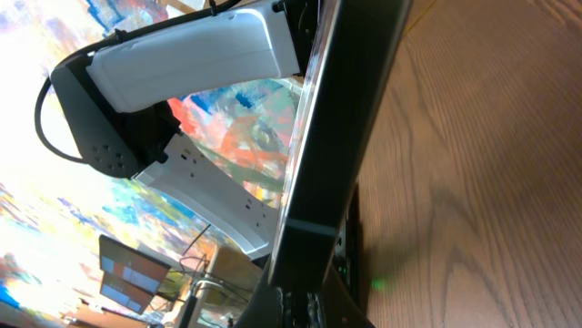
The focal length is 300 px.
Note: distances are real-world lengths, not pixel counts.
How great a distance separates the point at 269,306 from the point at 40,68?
1309mm

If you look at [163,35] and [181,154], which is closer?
[163,35]

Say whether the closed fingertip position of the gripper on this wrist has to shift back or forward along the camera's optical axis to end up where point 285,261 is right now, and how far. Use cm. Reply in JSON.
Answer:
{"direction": "back", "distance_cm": 3.1}

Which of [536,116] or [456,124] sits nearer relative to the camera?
[536,116]

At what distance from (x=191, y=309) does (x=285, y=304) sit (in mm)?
1513

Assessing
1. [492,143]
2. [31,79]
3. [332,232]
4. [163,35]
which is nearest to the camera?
[332,232]

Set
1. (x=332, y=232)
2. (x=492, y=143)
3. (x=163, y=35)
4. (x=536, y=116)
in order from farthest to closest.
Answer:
(x=492, y=143) > (x=536, y=116) > (x=163, y=35) > (x=332, y=232)

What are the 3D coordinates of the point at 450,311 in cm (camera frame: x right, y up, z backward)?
(17.1, -15.6, -30.8)

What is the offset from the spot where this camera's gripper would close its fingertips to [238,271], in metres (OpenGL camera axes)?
(-0.262, -0.543, -1.464)

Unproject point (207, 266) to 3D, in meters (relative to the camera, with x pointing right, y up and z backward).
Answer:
(-0.438, -0.565, -1.603)

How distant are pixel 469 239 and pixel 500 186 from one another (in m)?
0.067

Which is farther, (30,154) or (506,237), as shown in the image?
(30,154)

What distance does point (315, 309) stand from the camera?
70 millimetres

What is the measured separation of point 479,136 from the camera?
379 millimetres

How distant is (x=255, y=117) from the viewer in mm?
1008

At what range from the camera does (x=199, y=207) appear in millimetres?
355

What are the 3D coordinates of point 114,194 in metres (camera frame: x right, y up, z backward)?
(-0.851, -0.156, -1.434)

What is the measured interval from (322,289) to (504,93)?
42.2 centimetres

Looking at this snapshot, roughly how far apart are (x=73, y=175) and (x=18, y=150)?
23.6cm

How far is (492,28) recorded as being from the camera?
449mm

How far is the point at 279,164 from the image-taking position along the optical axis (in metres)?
1.144

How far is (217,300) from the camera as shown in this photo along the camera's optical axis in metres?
1.671

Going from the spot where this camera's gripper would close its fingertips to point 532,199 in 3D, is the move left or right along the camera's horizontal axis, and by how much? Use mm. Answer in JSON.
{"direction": "right", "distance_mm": 238}

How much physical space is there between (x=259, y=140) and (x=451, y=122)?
0.727 meters

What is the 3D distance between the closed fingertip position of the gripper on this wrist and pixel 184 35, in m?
0.205

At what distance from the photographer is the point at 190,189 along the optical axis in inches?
13.47

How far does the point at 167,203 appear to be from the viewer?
55.81 inches
